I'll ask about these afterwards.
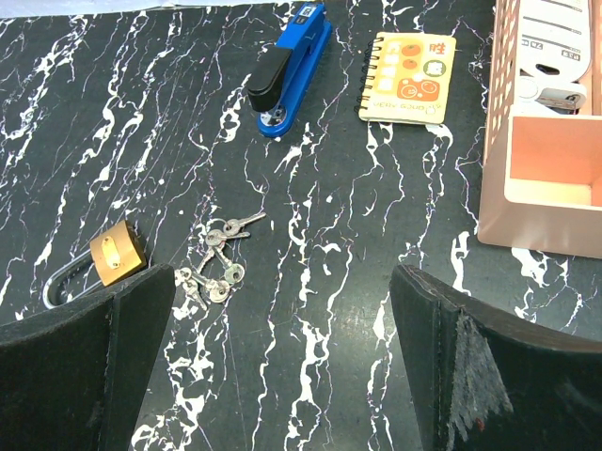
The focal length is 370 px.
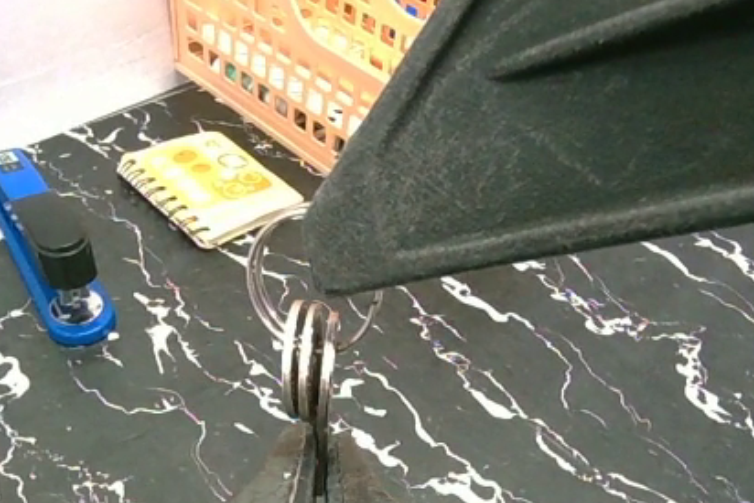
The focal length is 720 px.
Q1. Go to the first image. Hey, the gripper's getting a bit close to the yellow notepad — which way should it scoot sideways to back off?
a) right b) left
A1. b) left

